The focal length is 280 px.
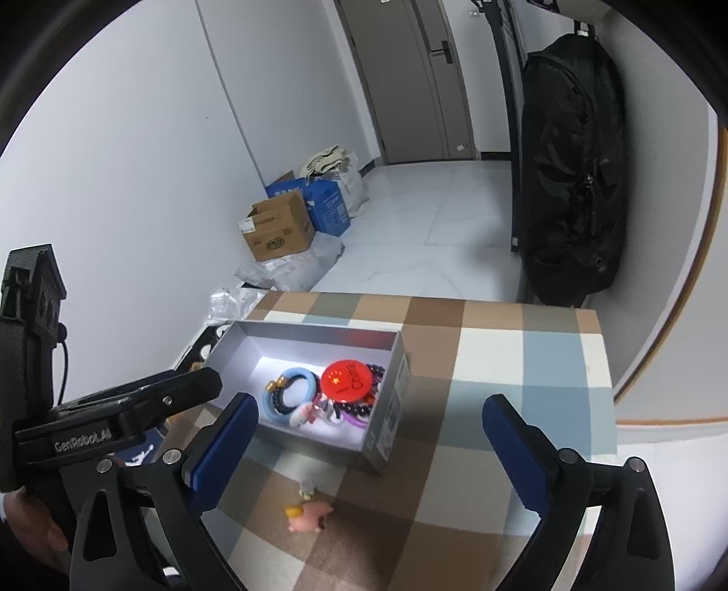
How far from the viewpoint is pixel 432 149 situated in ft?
6.759

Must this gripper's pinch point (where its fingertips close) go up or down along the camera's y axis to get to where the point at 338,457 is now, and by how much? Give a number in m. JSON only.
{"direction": "down", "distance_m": 0.060}

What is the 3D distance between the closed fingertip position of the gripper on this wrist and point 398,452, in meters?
0.101

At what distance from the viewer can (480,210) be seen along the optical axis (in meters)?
1.309

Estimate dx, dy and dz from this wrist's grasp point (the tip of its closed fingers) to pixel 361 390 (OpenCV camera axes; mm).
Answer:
(-9, 21, 82)

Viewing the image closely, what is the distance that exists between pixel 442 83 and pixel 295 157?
4.445 ft

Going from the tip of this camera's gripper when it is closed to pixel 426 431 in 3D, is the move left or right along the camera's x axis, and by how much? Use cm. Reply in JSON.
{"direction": "right", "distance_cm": 4.2}

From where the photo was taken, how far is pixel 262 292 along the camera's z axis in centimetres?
109.1

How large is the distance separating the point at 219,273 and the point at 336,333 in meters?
1.047

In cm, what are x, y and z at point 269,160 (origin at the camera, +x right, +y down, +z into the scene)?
(-52.3, -79.8, 121.5)

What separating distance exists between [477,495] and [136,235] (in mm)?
1103

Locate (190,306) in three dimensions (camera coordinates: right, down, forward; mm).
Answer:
(-713, -37, 943)

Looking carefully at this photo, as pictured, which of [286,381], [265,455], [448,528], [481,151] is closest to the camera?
[448,528]

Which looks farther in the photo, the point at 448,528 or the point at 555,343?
the point at 555,343

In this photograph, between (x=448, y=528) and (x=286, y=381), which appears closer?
(x=448, y=528)

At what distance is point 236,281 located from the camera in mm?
1147

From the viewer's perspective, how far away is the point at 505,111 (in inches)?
61.45

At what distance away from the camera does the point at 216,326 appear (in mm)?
1028

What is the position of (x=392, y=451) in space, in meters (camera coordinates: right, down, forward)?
(0.016, 0.106, 0.201)

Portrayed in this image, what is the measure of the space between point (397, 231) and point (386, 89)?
60.23 inches

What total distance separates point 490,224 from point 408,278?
0.527 m

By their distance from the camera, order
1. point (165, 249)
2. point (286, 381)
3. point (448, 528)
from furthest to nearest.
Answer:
point (165, 249) > point (286, 381) > point (448, 528)

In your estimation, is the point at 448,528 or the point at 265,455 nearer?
the point at 448,528

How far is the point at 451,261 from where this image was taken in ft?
3.459

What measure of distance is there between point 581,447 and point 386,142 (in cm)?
259.0

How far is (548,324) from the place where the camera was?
0.792ft

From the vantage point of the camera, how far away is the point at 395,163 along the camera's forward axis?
7.475 ft
